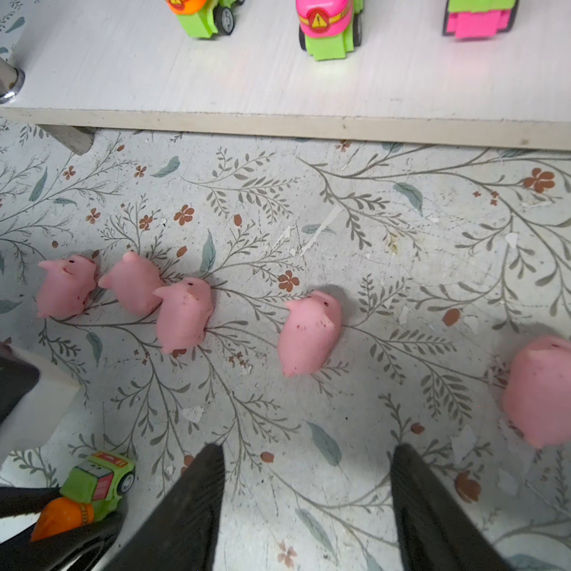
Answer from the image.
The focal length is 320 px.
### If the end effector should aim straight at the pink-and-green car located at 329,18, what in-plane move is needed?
right: 0.012 m / up: 0.121 m

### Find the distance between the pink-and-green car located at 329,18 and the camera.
roughly 0.146 m

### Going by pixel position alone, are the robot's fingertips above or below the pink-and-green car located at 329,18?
below

